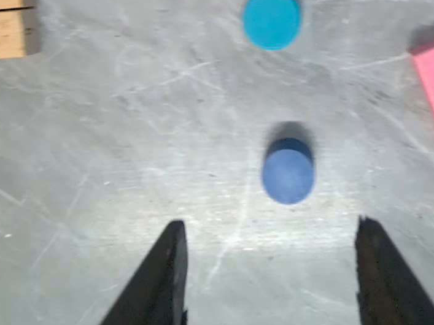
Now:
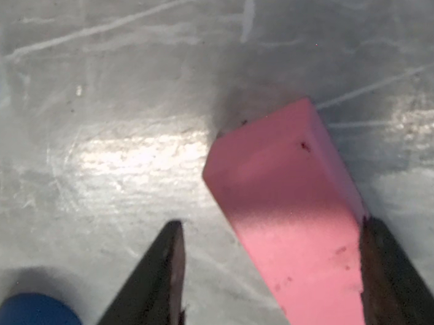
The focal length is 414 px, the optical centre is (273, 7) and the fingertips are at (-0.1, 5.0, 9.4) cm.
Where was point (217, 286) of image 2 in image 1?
[396, 138]
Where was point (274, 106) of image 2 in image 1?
out of view
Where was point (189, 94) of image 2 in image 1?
[399, 26]
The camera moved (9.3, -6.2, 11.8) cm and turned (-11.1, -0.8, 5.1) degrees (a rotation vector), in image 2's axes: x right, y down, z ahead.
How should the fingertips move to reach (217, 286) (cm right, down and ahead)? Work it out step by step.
Same point in image 1: (396, 138)
Lens distortion: small
With the camera's turn undone = (396, 138) rotated by (11.1, 0.8, -5.1) degrees = (405, 43)
Disparity in y = 43 − 286 = -243 px
Pixels from centre = 43 − 7 = 36 px
Depth = (focal length × move down − pixels from centre × move ahead) / disparity = (414 × (-6.2) − 36 × 11.8) / (-243) = (-2566.8 − 424.8) / (-243) = -2991.6 / (-243) = 12.3 cm
Right of the camera ≈ -1.7 cm
Down from the camera ≈ 7.8 cm
From the fingertips = (right, down, depth) − fingertips = (-1.7, 7.8, 12.3) − (-0.1, 5.0, 9.4) = (-1.6, 2.8, 2.9) cm
If I closed now, would that point be between the fingertips? no
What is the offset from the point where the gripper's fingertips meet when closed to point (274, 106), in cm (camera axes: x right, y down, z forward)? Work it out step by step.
Same point in image 1: out of view, so can't triangulate
Depth ≈ 10.6 cm
Right of the camera = (x − centre x) × depth / focal length = (274 − 273) × 10.6 / 414 = 0.0 cm
Down from the camera = (y − centre y) × depth / focal length = (106 − 7) × 10.6 / 414 = 2.5 cm
From the fingertips = (right, down, depth) − fingertips = (0.0, 2.5, 10.6) − (-0.1, 5.0, 9.4) = (0.1, -2.5, 1.2) cm
If I closed now, would that point be between the fingertips? no
